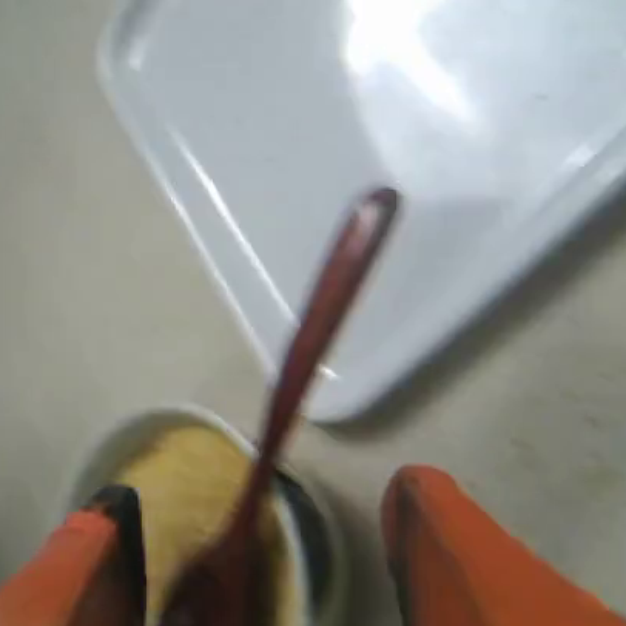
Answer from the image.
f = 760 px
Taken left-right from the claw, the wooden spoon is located 0.5 inches to the left.
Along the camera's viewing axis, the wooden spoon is 8.1 inches out.
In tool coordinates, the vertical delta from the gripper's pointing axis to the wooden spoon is 2.8 inches down.
